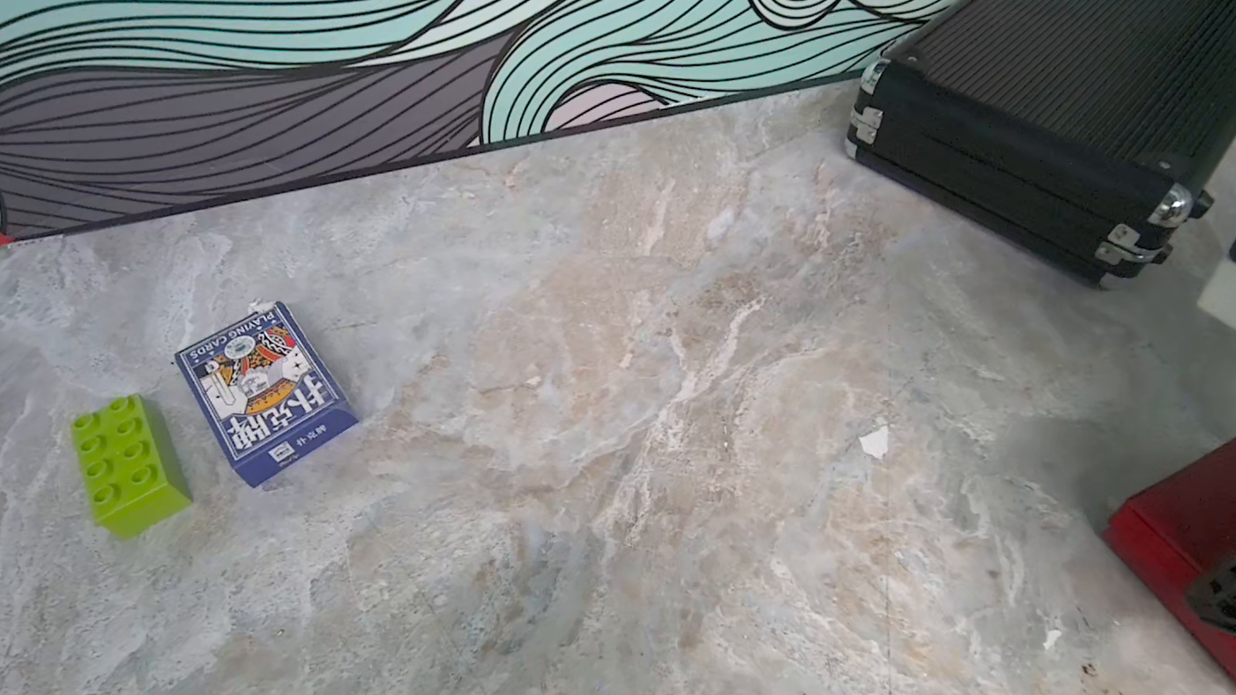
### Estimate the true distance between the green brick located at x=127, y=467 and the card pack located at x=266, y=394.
2.7 inches.

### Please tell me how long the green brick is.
2.7 inches.

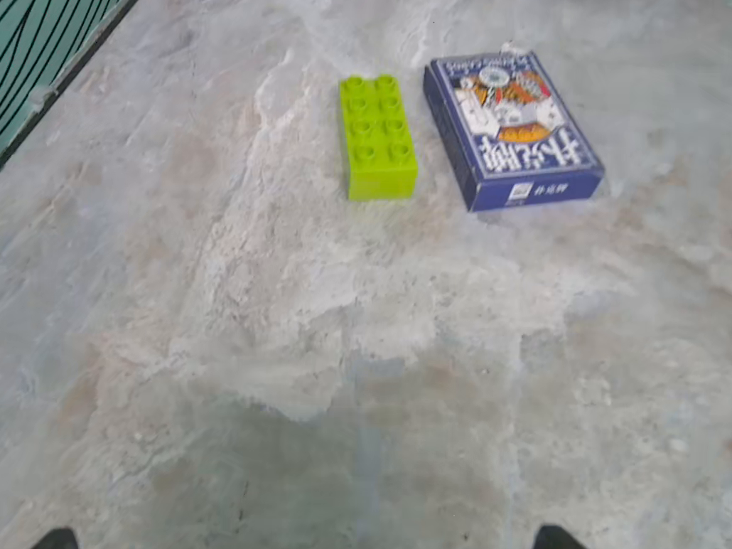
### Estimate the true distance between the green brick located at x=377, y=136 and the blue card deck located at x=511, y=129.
2.6 inches.

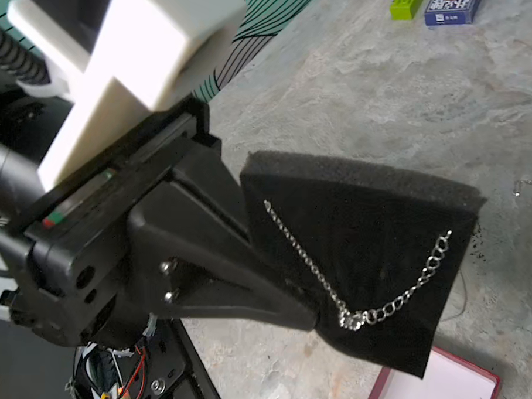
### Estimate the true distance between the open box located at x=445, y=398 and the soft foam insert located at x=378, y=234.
9.4 inches.

